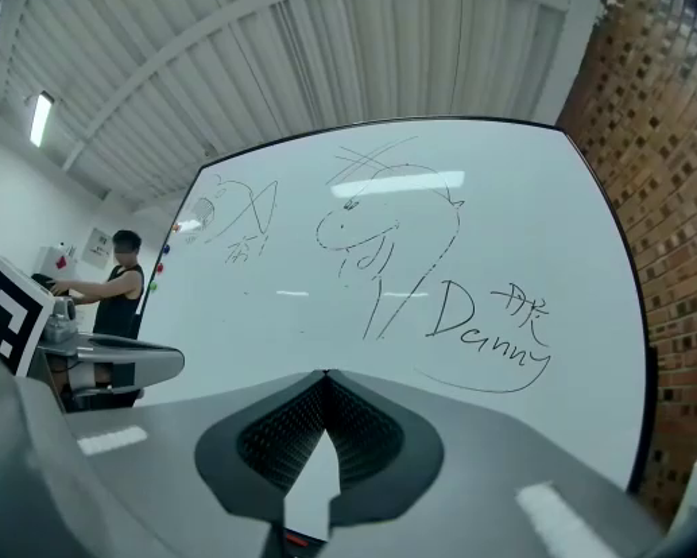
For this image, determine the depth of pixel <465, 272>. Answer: 12 in
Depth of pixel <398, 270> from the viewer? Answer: 13 in
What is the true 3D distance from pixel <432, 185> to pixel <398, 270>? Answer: 7 in
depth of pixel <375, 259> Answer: 13 in
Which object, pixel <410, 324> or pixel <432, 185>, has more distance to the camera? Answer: pixel <432, 185>
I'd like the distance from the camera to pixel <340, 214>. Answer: 15 in
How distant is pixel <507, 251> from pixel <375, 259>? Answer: 9 in
